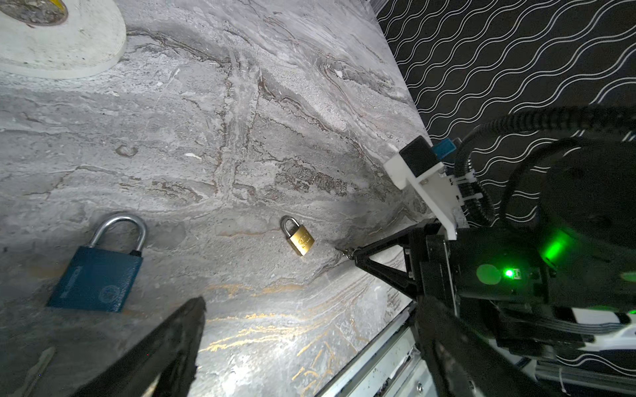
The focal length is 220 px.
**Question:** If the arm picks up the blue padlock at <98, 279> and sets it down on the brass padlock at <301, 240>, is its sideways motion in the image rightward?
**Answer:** Yes.

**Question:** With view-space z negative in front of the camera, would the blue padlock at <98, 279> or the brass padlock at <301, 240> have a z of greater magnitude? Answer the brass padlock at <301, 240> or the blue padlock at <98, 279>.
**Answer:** The brass padlock.

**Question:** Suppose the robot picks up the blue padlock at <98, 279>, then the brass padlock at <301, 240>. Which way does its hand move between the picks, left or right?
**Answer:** Right.

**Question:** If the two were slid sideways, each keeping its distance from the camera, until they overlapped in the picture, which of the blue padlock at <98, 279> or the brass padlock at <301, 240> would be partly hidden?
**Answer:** The brass padlock.

